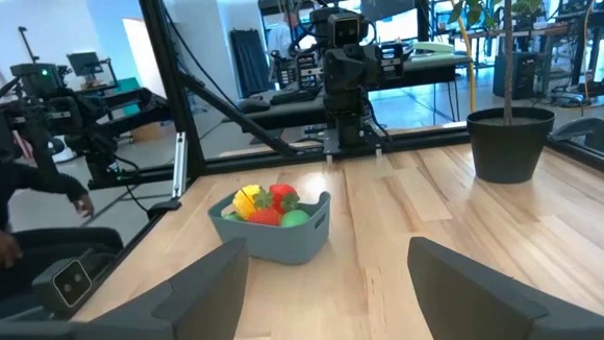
[request] Approach-axis distance from fingertips to the tub at (278,232), please. Answer in a sentence.
[reply] The fingertips would draw level with the tub at (278,232) after a forward move of 249 mm.
[request] Work out how far left or right the tub at (278,232) is from the claw. Answer in a sentence.
[reply] The horizontal offset in the image from the tool tip to the tub at (278,232) is 37 mm left.
